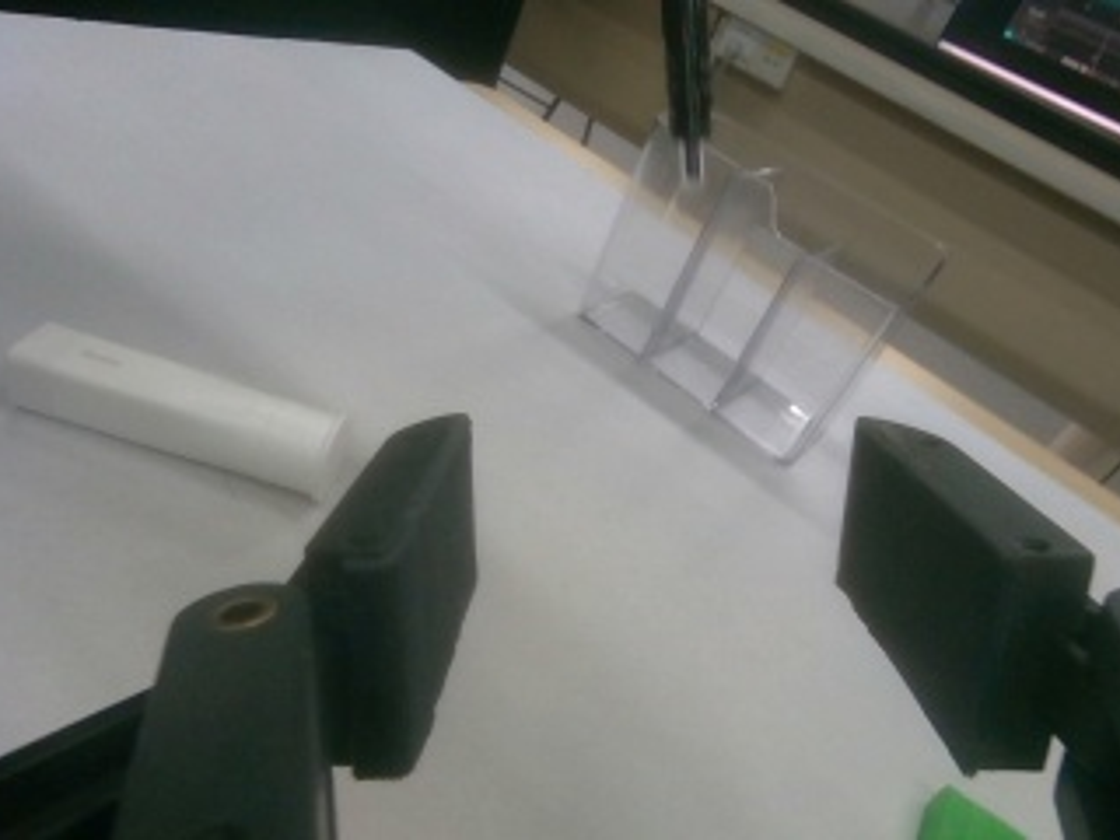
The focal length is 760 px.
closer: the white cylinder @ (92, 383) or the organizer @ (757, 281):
the white cylinder
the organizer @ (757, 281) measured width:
12.6 centimeters
